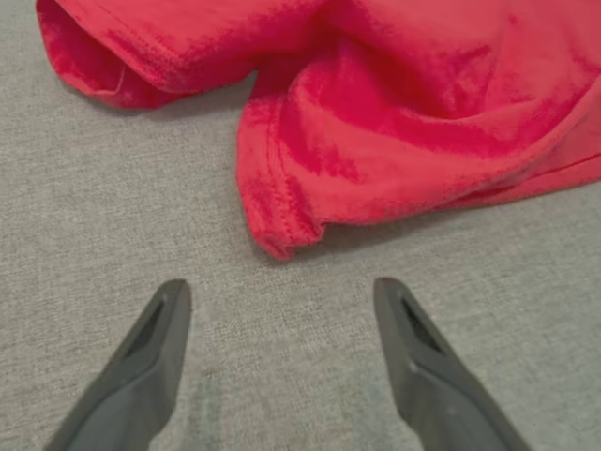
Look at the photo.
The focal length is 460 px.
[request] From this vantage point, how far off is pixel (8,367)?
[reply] 5.3 inches
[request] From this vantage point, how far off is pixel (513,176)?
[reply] 7.1 inches
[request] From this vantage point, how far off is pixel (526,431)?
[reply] 5.4 inches
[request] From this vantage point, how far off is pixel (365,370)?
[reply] 5.6 inches
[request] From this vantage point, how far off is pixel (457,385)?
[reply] 2.8 inches
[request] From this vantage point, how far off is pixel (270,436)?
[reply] 5.1 inches
